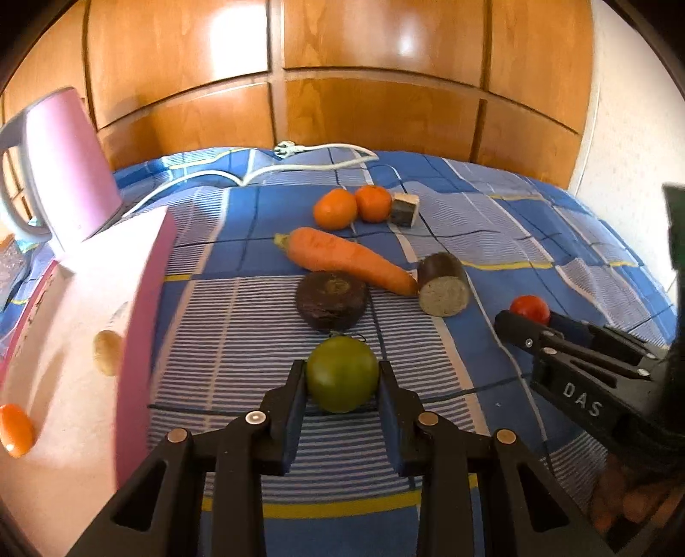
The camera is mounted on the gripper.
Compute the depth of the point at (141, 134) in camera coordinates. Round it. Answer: That's 0.31 meters.
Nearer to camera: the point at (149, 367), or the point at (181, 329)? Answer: Going with the point at (149, 367).
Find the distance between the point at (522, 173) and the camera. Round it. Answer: Depth: 0.46 meters.
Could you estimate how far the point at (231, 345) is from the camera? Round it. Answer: I'd estimate 0.14 meters.
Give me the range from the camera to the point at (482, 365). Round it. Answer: 0.13 meters, roughly.
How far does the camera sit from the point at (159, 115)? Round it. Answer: Close to 0.29 meters.
